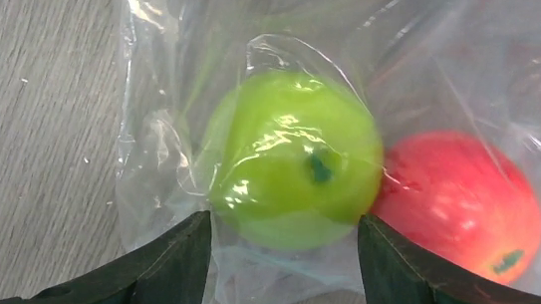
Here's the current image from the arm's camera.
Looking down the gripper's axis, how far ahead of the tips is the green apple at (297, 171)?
It's 1.0cm.
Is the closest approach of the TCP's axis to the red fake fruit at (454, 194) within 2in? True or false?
false
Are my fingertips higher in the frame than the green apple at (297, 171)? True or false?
False.
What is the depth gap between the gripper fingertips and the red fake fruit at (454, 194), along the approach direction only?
1.3cm along the approach axis.
